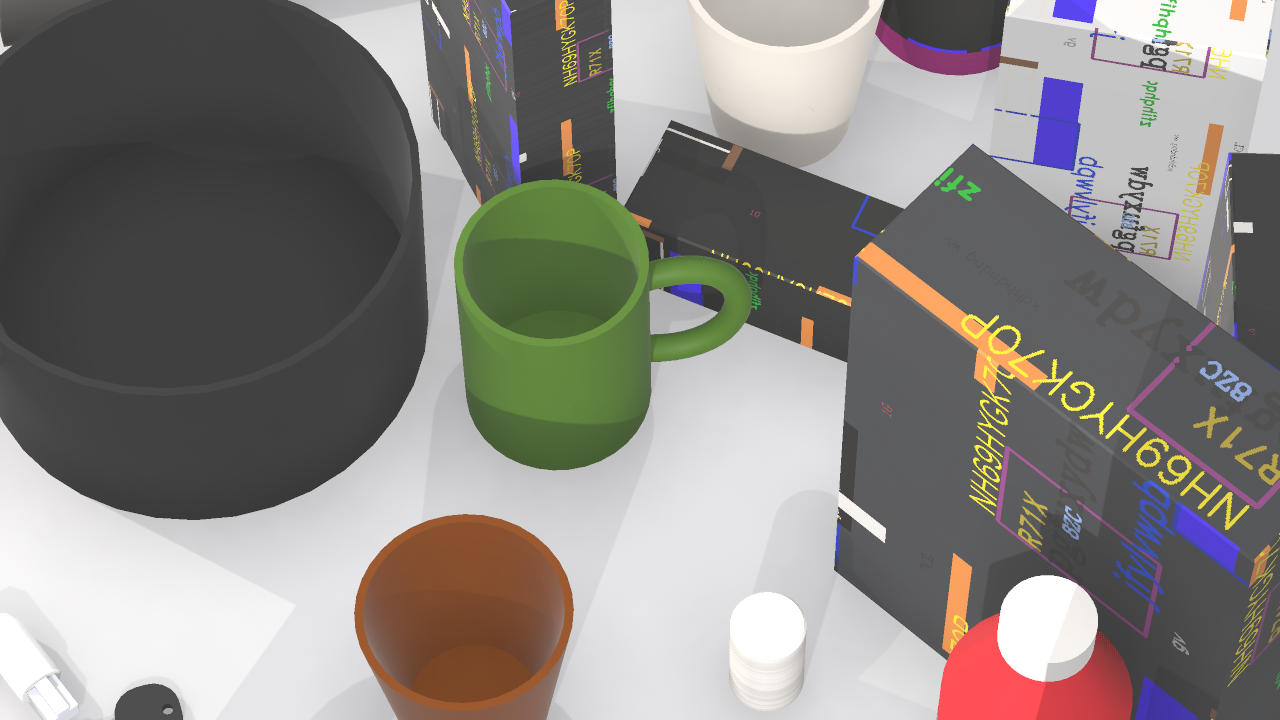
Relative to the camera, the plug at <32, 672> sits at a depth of 1.45 metres.
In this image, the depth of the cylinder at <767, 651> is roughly 1.42 metres.
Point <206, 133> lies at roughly 1.57 metres from the camera.
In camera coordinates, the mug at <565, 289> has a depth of 1.52 metres.
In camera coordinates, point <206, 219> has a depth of 1.56 metres.
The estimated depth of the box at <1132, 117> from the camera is 1.44 metres.
